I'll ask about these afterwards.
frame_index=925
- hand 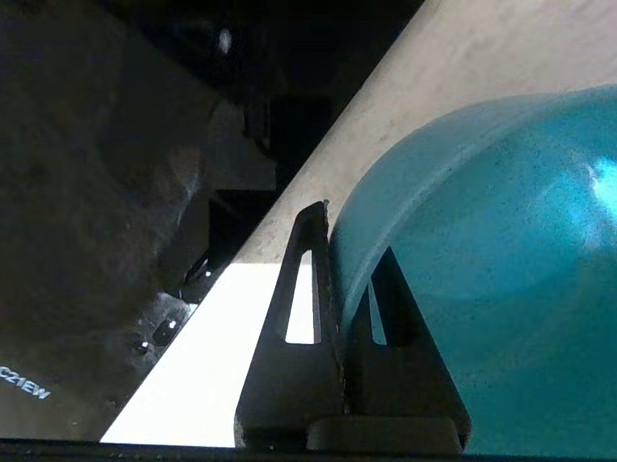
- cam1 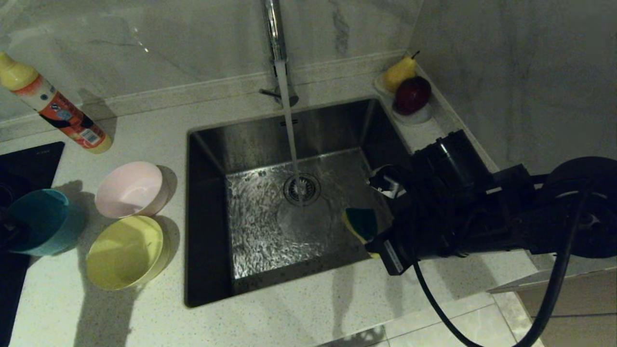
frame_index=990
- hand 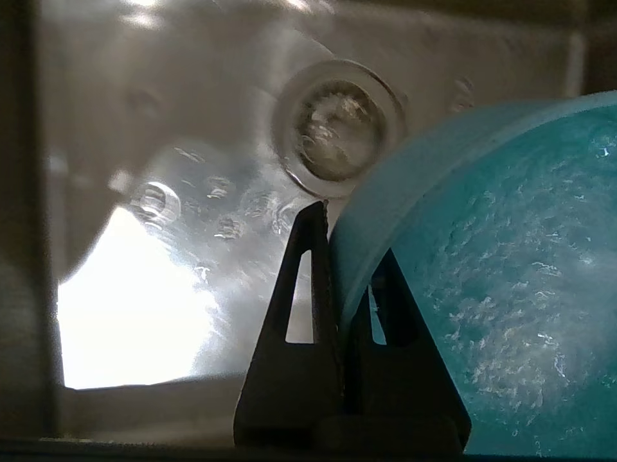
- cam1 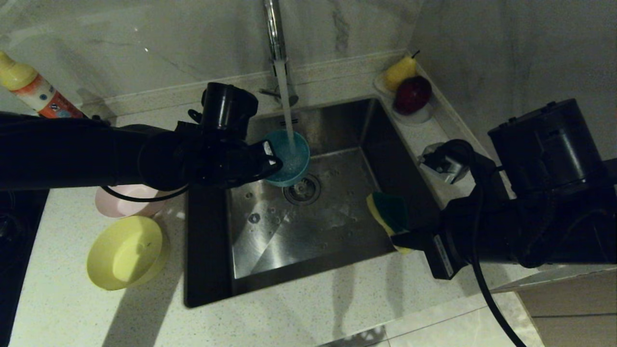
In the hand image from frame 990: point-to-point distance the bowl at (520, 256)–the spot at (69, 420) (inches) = 14
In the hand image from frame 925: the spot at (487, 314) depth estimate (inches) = 7
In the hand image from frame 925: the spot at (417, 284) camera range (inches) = 6
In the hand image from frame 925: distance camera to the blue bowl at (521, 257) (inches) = 7
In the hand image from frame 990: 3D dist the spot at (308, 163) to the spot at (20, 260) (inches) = 9
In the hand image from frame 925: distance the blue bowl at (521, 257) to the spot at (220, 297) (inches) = 5
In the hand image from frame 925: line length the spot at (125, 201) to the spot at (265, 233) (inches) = 2
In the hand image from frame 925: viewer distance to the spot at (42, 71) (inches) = 6
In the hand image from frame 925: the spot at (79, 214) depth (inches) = 6
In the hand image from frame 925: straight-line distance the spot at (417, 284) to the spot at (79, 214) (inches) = 5
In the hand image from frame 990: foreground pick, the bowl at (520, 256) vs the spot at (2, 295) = bowl at (520, 256)
